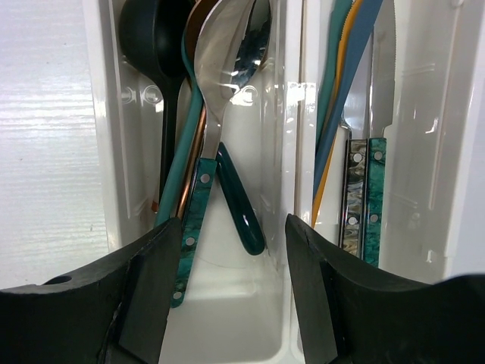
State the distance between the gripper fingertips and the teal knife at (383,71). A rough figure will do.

6 inches

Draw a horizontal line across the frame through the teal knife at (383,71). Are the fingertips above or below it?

below

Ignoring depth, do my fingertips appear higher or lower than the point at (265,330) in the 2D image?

higher

